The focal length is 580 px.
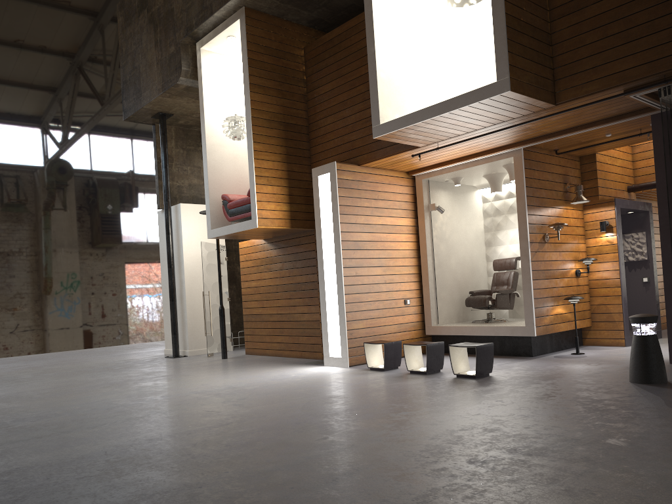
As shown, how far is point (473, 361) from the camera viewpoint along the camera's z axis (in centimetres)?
845

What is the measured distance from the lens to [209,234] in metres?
10.3

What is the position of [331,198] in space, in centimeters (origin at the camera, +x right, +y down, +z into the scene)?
(-6, -125, 878)

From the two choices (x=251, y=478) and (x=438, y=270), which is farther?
(x=438, y=270)

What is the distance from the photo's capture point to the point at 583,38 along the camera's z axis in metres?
6.30

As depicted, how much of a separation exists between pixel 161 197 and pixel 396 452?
1018cm

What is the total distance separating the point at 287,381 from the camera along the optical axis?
24.9 ft

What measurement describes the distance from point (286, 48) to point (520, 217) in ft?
15.7

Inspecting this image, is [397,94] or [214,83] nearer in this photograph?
[397,94]

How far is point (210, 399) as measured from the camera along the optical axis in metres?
6.60

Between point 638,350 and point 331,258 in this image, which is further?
point 331,258

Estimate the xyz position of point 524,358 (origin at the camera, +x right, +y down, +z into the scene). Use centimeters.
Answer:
(272, 112, 837)

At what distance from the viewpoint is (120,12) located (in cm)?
1232

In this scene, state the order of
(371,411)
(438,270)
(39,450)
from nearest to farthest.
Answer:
(39,450) < (371,411) < (438,270)

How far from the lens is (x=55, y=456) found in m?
4.44

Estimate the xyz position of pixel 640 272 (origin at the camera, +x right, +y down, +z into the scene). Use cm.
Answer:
(524, -16, 1000)

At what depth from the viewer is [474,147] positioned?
8.29 metres

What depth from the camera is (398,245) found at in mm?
9497

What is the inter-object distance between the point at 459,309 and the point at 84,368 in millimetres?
7046

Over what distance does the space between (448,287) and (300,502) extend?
728 cm

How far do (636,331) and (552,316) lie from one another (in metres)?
2.63

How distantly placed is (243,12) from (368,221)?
3.88m

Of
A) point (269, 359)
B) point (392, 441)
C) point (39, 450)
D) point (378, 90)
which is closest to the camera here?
point (392, 441)
